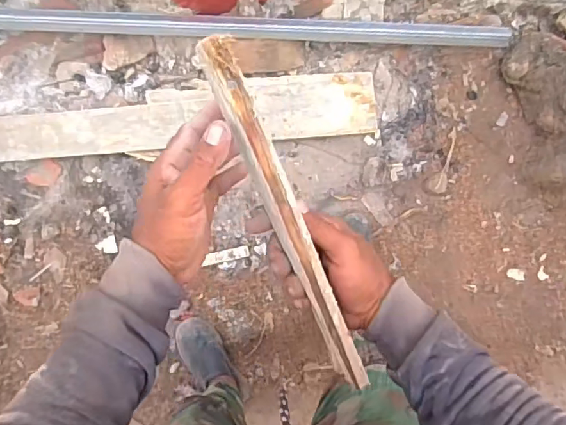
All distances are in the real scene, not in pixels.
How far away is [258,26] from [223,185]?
0.84 meters

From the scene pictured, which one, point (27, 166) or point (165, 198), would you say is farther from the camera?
point (27, 166)

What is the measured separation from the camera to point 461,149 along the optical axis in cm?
139.4

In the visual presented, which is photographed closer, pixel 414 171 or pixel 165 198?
pixel 165 198

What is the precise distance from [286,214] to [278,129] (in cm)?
89.6

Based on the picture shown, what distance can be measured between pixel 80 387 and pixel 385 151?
1114mm

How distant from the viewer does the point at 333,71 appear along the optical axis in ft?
4.39

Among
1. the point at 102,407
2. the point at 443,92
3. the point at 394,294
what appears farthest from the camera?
the point at 443,92

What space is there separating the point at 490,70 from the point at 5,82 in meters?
1.29

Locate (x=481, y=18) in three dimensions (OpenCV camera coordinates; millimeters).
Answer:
(550, -538, 1386)

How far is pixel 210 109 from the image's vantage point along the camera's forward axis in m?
0.47

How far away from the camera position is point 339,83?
1.30 m

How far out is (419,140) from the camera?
137.3 cm

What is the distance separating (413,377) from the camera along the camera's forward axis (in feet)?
1.47

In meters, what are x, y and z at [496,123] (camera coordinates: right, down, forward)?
(0.606, -0.252, 1.421)

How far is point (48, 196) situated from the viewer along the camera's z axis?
126.6cm

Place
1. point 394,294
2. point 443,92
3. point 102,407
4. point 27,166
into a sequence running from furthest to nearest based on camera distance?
point 443,92 → point 27,166 → point 394,294 → point 102,407

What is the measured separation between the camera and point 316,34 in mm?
1250

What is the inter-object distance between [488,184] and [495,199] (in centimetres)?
4.9

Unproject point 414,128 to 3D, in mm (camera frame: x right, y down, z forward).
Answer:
(360, -228, 1368)

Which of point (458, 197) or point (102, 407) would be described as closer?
point (102, 407)

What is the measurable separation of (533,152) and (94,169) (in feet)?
3.89

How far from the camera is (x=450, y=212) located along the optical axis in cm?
138.6
